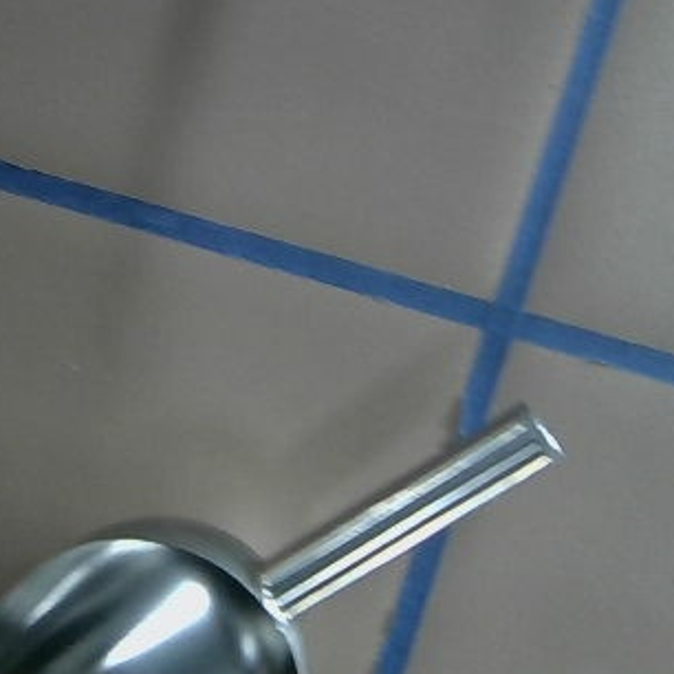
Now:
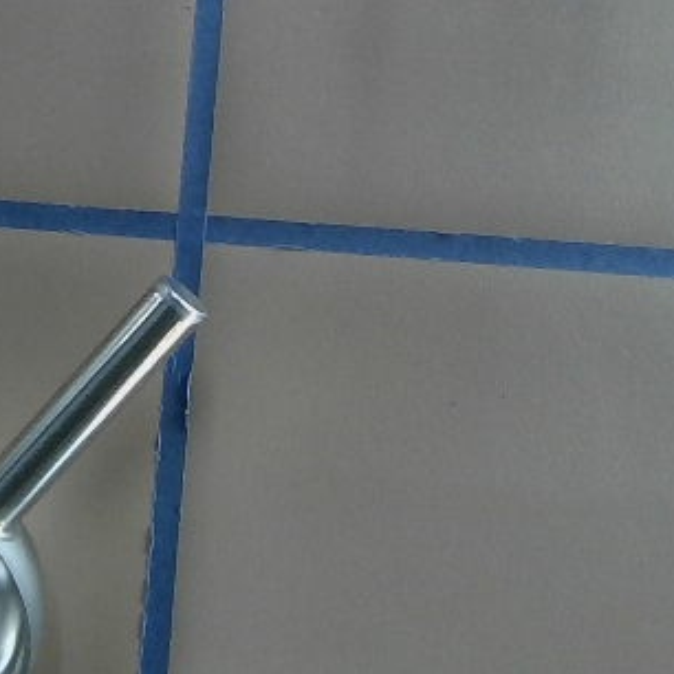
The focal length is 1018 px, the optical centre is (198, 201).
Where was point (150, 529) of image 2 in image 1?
[394, 613]
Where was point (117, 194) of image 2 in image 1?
[432, 269]
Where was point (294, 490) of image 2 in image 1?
[548, 603]
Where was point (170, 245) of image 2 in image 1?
[476, 333]
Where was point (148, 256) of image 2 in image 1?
[451, 340]
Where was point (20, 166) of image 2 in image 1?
[335, 216]
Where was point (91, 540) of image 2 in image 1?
[331, 612]
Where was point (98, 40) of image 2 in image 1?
[446, 100]
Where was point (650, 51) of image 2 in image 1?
out of view
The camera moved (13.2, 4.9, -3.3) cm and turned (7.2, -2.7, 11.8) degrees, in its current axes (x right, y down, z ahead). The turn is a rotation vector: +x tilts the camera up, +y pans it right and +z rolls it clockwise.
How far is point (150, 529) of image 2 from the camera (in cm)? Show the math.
Same point in image 1: (394, 613)
Lens distortion: small
Without the rotation = (394, 613) rotated by (-7.2, 2.7, -11.8) degrees = (557, 717)
Disparity in x = 557 - 150 = 407 px
Pixels from centre = 557 - 198 = 359 px
Depth = (focal length * move right - pixels from centre * move ahead) / disparity = (1018 * 13.2 - 359 * (-3.3)) / 407 = (13437.6 - (-1184.7)) / 407 = 14622.3 / 407 = 35.9 cm
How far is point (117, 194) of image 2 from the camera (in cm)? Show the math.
Same point in image 1: (432, 269)
Lens distortion: small
Without the rotation = (432, 269) rotated by (-7.2, 2.7, -11.8) degrees = (509, 344)
Disparity in x = 509 - 117 = 392 px
Pixels from centre = 509 - 198 = 311 px
Depth = (focal length * move right - pixels from centre * move ahead) / disparity = (1018 * 13.2 - 311 * (-3.3)) / 392 = (13437.6 - (-1026.3)) / 392 = 14463.9 / 392 = 36.9 cm
